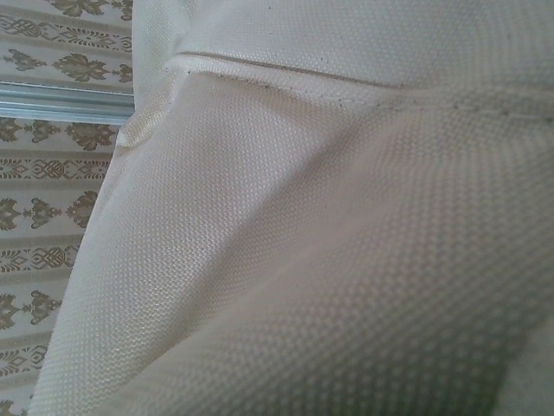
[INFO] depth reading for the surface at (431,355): 53 mm.
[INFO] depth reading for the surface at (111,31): 438 mm.
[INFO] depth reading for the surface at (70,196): 542 mm.
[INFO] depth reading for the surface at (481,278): 56 mm.
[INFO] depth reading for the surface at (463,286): 56 mm.
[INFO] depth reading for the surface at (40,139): 539 mm.
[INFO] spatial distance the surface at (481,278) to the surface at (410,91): 49 mm.
